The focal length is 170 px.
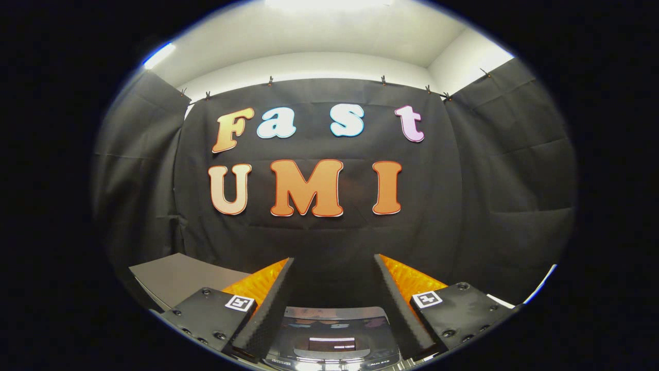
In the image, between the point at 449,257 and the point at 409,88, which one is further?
the point at 409,88

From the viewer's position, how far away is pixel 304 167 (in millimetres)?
853

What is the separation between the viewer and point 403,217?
0.871 m

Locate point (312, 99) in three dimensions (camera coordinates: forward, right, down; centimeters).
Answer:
(91.2, -13.7, -65.2)

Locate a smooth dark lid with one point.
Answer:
(335, 319)

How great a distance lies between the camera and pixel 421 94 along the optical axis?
0.999 m

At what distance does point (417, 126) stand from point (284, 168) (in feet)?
2.975

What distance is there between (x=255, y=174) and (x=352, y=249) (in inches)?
27.69

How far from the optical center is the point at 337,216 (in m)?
0.849

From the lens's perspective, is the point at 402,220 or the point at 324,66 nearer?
the point at 402,220

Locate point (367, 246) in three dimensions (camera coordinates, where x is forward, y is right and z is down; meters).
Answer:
(0.849, 0.184, 0.361)

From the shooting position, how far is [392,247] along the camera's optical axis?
85.6 cm

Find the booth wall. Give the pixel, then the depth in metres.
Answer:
(463, 206), 0.884 metres

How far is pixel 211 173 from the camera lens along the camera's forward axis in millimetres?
807

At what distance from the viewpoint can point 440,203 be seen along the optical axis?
888 mm

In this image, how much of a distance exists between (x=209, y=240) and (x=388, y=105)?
1.565m

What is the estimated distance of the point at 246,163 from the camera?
829mm

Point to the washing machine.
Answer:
[332,340]

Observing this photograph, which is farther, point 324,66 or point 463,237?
point 324,66

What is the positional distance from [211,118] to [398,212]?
144.3 cm
